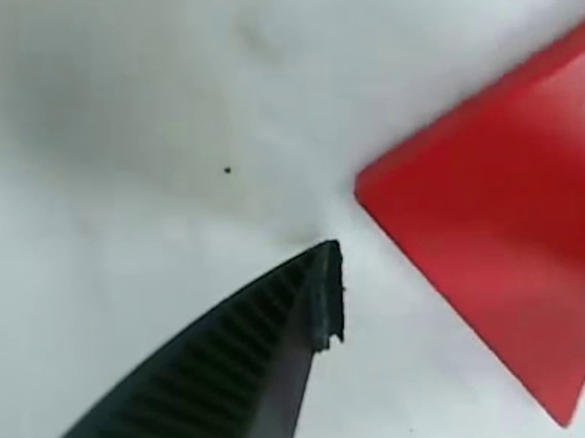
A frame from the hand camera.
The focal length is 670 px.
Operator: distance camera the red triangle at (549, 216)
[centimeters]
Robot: Roughly 11.4 cm
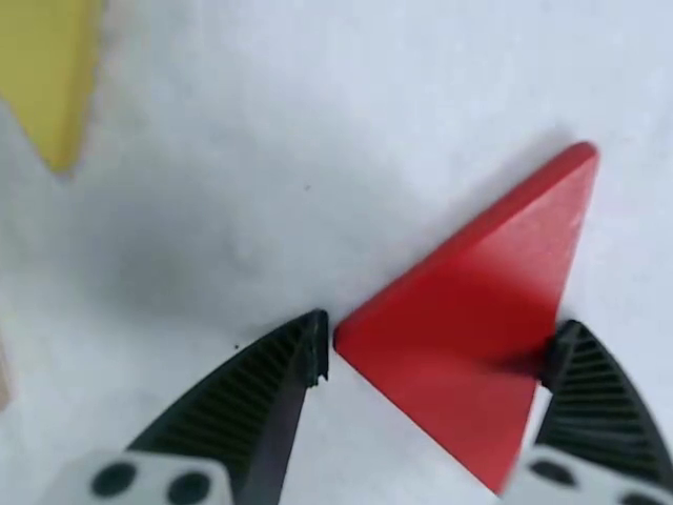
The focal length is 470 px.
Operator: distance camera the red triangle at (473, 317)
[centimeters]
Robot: Roughly 11.5 cm
